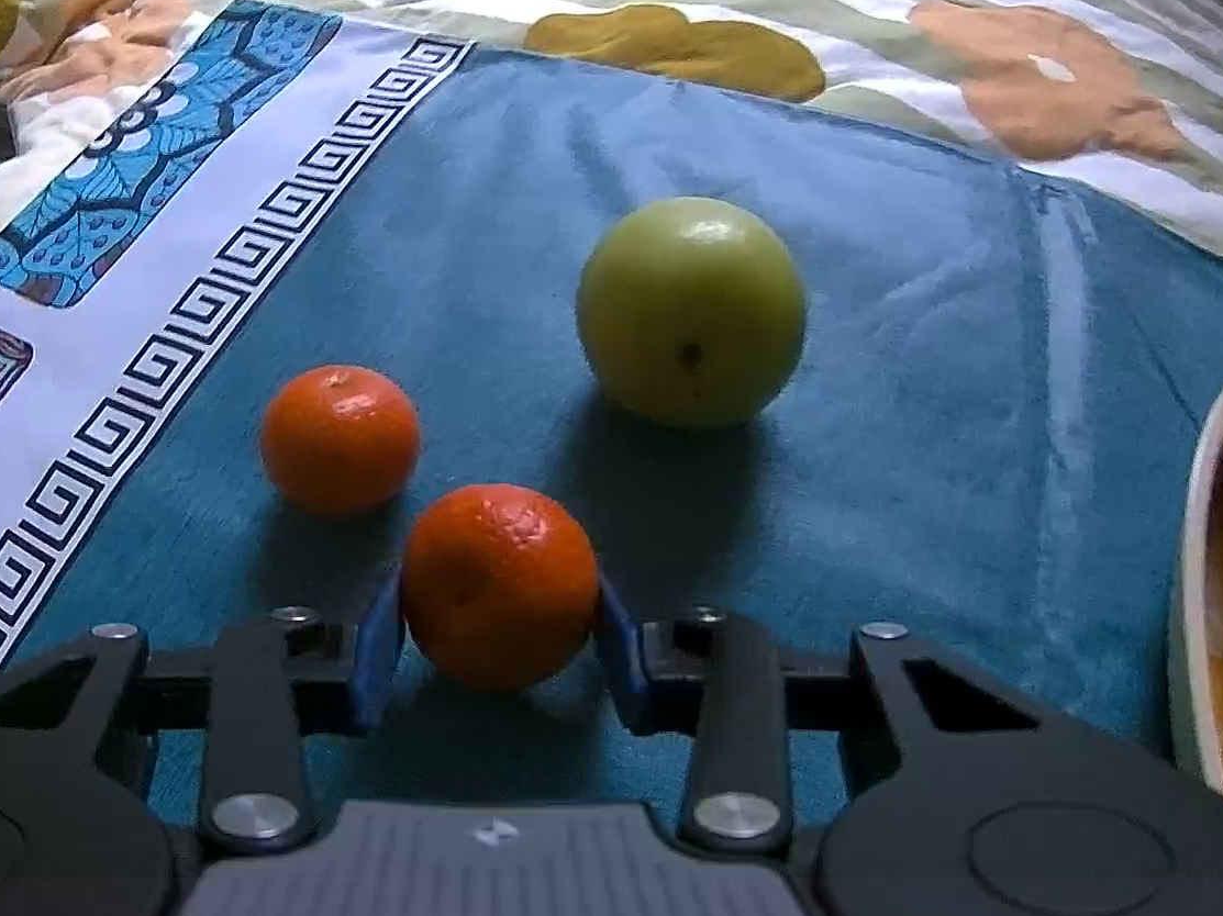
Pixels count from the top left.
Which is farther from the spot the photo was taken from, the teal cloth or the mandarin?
the teal cloth
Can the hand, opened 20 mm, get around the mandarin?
no
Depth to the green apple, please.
171 mm
